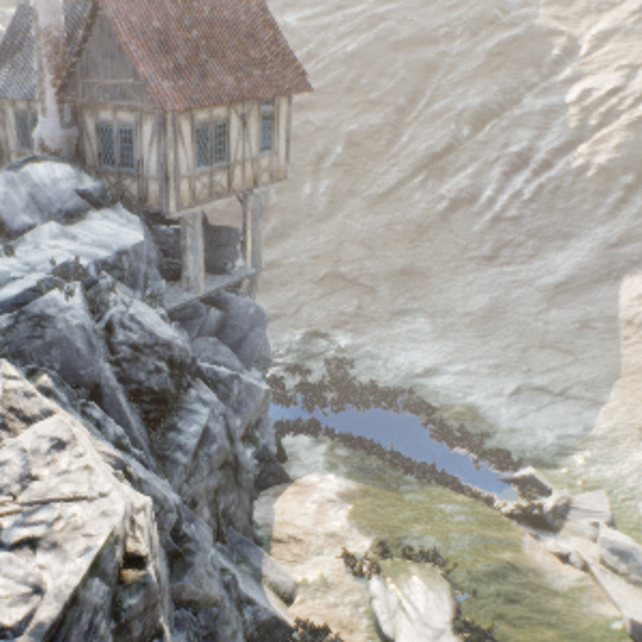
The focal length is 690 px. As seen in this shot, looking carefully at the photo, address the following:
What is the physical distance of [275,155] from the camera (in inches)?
962

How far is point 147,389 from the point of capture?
14871 millimetres

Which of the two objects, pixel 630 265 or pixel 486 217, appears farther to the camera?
pixel 486 217

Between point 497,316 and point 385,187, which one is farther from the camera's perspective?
point 385,187

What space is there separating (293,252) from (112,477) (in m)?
34.0

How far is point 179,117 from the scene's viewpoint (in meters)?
19.8

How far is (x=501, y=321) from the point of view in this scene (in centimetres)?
3550

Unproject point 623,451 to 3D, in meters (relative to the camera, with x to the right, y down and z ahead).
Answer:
(10.43, 4.76, 26.81)

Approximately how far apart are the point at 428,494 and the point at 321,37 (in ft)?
161

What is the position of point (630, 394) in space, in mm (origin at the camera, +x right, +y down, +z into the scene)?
(11760, 2976, 29790)

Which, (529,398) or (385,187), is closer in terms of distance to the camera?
(529,398)

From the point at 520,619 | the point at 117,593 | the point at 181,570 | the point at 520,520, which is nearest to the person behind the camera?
the point at 117,593

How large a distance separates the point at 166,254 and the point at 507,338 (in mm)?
17590

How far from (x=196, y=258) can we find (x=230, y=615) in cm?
1257

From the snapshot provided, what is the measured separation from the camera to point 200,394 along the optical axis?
54.7 ft

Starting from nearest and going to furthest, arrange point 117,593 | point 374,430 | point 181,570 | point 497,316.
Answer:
point 117,593 < point 181,570 < point 374,430 < point 497,316

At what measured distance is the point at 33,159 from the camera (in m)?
20.3

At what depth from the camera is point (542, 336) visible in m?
34.1

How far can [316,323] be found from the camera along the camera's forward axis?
118 ft

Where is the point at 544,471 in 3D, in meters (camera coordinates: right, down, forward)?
(7.59, 5.38, 25.99)

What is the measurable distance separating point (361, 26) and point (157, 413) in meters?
53.9

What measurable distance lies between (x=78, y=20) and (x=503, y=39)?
40831mm

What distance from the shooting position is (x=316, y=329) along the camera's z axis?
35604 mm
